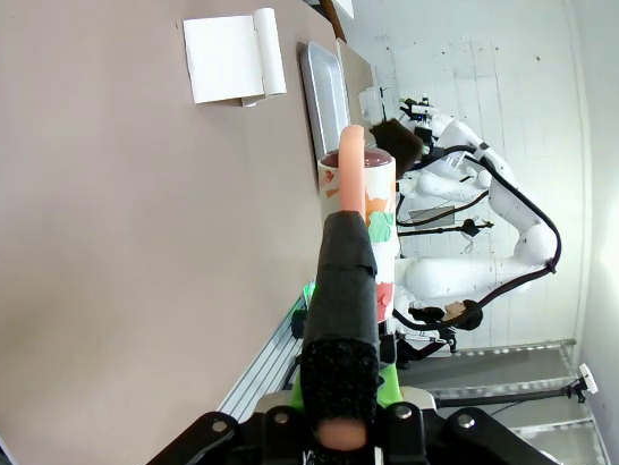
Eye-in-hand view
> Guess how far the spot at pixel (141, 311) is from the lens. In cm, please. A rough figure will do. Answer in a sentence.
The range from the camera to the spot at pixel (141, 311) is 34 cm.
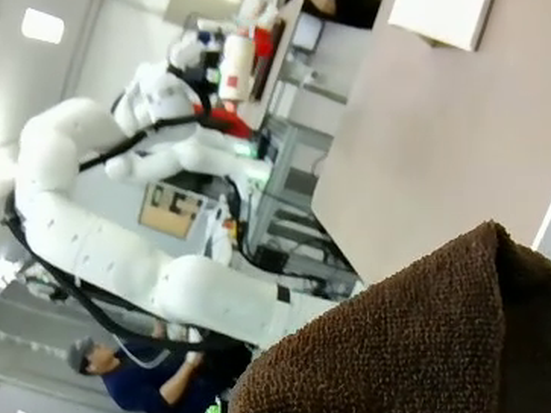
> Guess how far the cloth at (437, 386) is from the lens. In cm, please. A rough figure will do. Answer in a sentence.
The range from the camera to the cloth at (437, 386) is 12 cm.
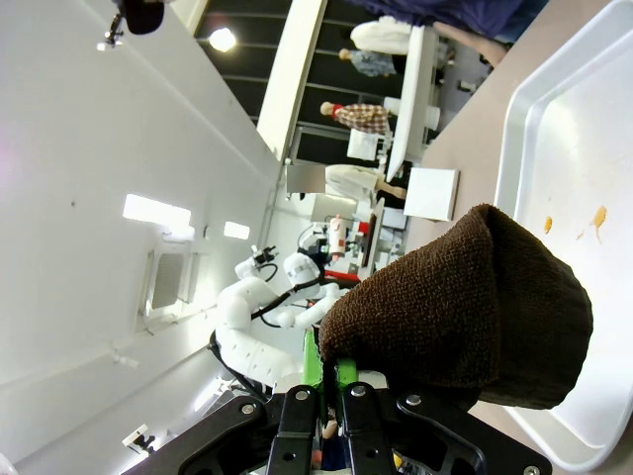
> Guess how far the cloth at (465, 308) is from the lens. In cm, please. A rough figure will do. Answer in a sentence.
The range from the camera to the cloth at (465, 308) is 11 cm.
